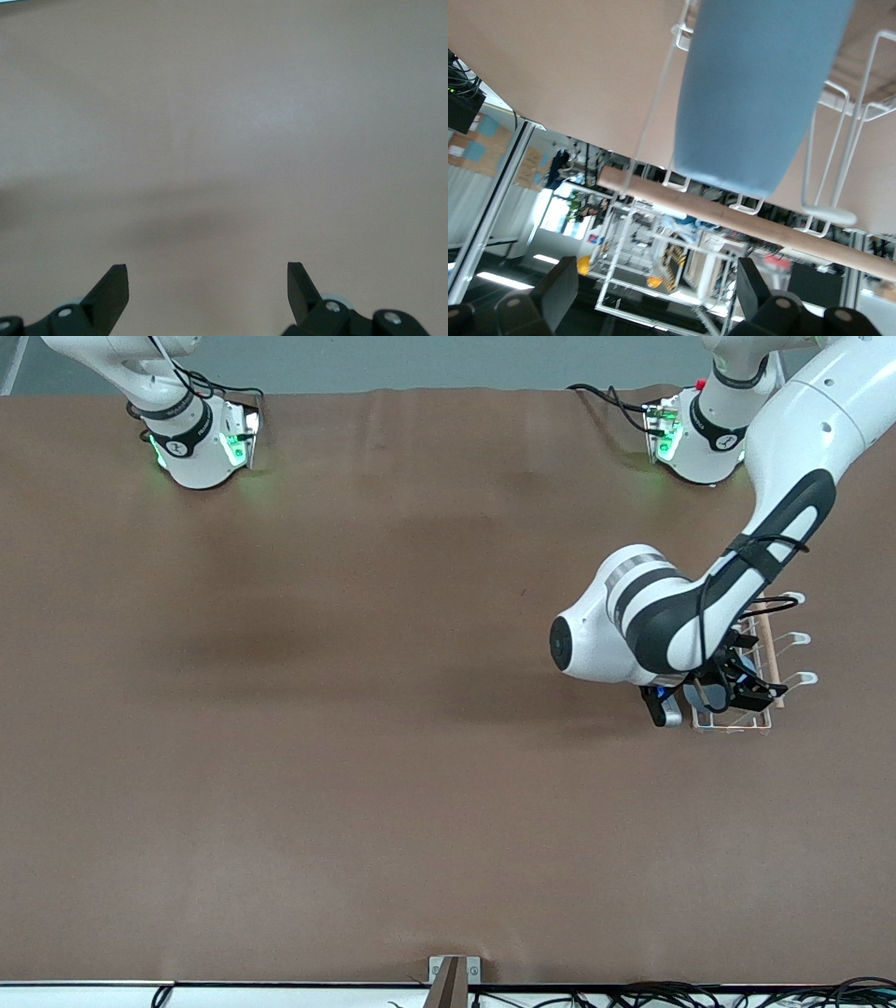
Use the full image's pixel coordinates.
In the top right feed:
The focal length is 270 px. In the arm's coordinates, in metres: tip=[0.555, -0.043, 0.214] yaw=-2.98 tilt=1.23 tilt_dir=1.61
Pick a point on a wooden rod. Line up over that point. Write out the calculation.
Wooden rod: at (728, 217)
Where the gripper would land: (679, 204)
Gap right in the picture ≈ 0.034 m
Gap up in the picture ≈ -0.007 m
Picture right, in the arm's axes = (cos(yaw), sin(yaw)) = (cos(-2.98), sin(-2.98)) = (-0.987, -0.161)
Picture up, in the arm's axes = (-sin(yaw), cos(yaw)) = (0.161, -0.987)
Move = gap right × picture right + gap up × picture up = 0.034 × (-0.987, -0.161) + (-0.007) × (0.161, -0.987) = (-0.035, 0.001) m
Target = tip + move = (0.555, -0.043) + (-0.035, 0.001) = (0.520, -0.042) m
Distance to move = √((-0.035)² + 0.001²) = 0.035 m
Lined up to begin with (within 0.02 m)? 0.035 ≥ 0.02, so no
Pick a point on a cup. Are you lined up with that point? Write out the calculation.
Cup: at (756, 98)
Where the gripper would land: (679, 204)
Gap right in the picture ≈ 0.022 m
Gap up in the picture ≈ 0.070 m
Picture right, in the arm's axes = (cos(yaw), sin(yaw)) = (cos(-2.98), sin(-2.98)) = (-0.987, -0.161)
Picture up, in the arm's axes = (-sin(yaw), cos(yaw)) = (0.161, -0.987)
Move = gap right × picture right + gap up × picture up = 0.022 × (-0.987, -0.161) + 0.070 × (0.161, -0.987) = (-0.010, -0.073) m
Target = tip + move = (0.555, -0.043) + (-0.010, -0.073) = (0.545, -0.116) m
Distance to move = √((-0.010)² + (-0.073)²) = 0.074 m
Lined up (within 0.02 m)? 0.074 ≥ 0.02, so no
